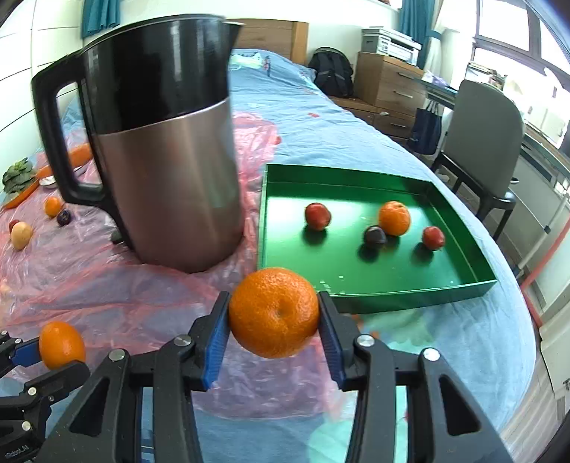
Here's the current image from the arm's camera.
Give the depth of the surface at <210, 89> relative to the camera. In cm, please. 13.8 centimetres
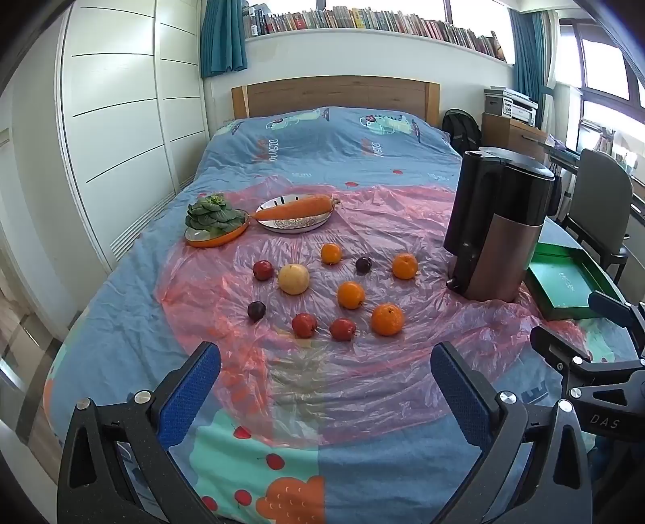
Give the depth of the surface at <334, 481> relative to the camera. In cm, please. 17.9 centimetres
